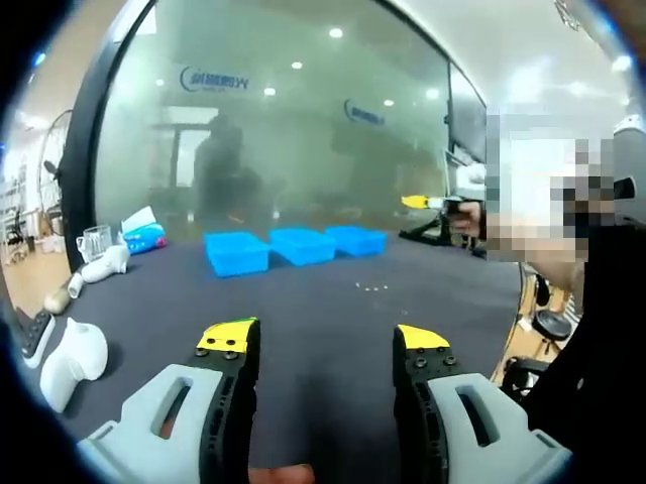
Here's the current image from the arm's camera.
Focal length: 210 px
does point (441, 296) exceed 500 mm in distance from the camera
no

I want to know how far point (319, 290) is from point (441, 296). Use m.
0.226 m

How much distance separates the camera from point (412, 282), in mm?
408 mm

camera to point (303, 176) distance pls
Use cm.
75.1 cm

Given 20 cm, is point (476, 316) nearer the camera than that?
no

